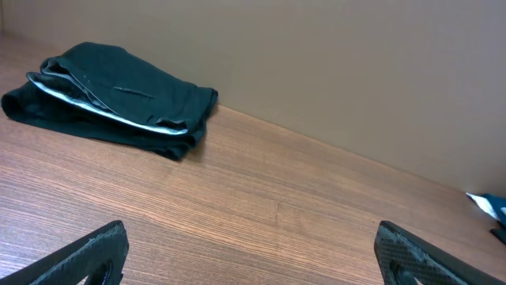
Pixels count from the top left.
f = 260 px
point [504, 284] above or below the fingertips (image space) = below
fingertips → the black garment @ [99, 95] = 369 mm
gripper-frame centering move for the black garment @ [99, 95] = 224 mm left, 28 mm down
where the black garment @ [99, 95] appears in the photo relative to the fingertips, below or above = above
